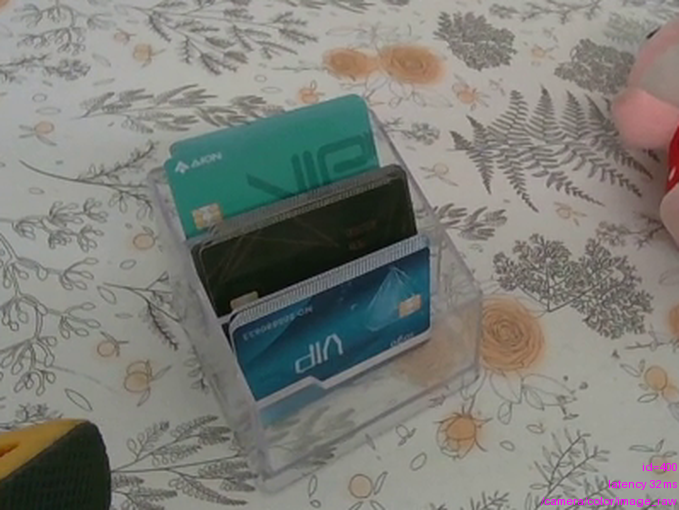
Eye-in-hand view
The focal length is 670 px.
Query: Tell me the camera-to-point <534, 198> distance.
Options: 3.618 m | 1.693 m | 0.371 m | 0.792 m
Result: 0.371 m
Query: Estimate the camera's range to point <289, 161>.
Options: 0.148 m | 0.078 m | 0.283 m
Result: 0.283 m
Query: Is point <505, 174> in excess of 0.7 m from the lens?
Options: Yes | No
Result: No
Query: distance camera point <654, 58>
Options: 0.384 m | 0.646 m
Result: 0.384 m
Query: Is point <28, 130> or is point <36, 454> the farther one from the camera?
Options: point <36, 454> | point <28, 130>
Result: point <28, 130>
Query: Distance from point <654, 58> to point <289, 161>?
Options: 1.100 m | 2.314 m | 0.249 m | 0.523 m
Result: 0.249 m
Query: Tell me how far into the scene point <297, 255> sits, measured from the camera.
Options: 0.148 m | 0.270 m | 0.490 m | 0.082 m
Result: 0.270 m
